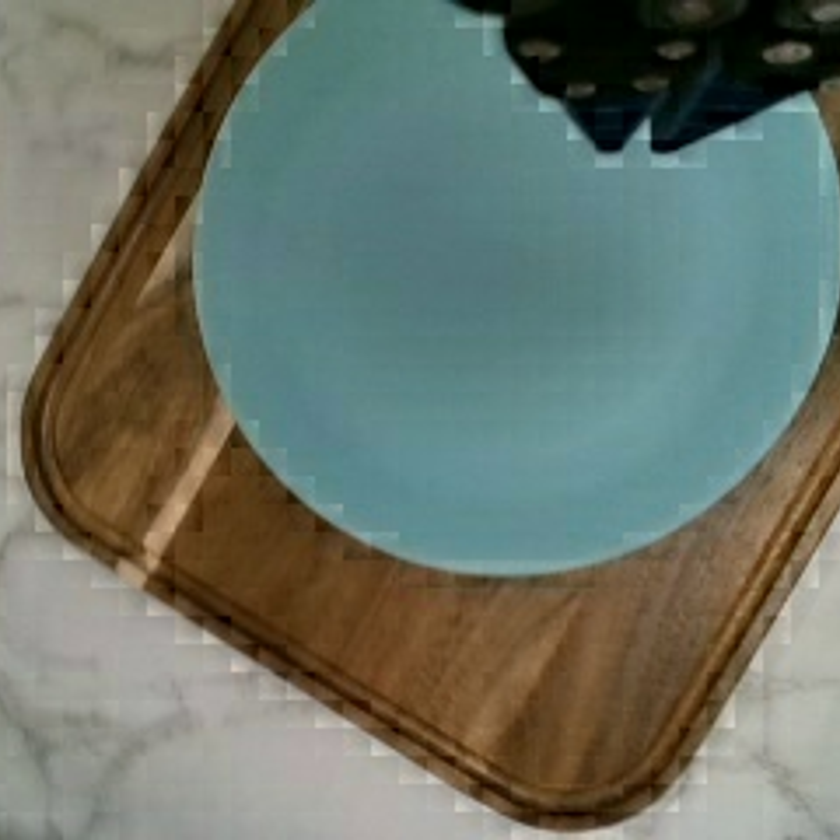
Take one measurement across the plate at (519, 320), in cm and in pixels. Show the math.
Real size ~ 24.8 cm
Opposite edges: (200, 220), (809, 384)
Apparent size = sqrt((809 - 200)**2 + (384 - 220)**2) = 631 px
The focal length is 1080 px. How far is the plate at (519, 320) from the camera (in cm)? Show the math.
Depth = focal length * real size / apparent size = 1080 * 24.8 / 631 = 42.4 cm
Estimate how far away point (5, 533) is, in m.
0.485
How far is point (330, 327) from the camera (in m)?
0.447
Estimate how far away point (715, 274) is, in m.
0.422
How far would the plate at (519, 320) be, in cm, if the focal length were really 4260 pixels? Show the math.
Depth = focal length * real size / apparent size = 4260 * 24.8 / 631 = 167.4 cm
